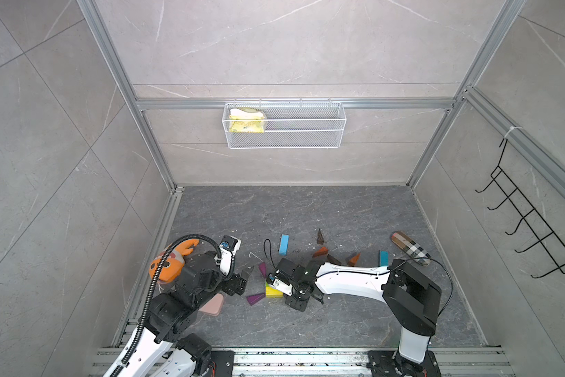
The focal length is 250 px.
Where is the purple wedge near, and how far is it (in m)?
(253, 299), 0.858 m
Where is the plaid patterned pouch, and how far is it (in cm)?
(414, 251), 96.6 cm
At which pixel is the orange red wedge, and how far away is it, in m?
(324, 250), 0.982 m
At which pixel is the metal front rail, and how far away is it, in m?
(456, 364), 0.762 m
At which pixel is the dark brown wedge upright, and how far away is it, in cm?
(320, 240), 100.4 cm
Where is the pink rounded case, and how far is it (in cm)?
(214, 307), 83.9 cm
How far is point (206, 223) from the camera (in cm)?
109.4
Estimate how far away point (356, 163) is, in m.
1.170
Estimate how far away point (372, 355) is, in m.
0.763
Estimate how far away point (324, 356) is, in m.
0.770
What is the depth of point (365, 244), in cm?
102.1
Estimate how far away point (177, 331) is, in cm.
47.6
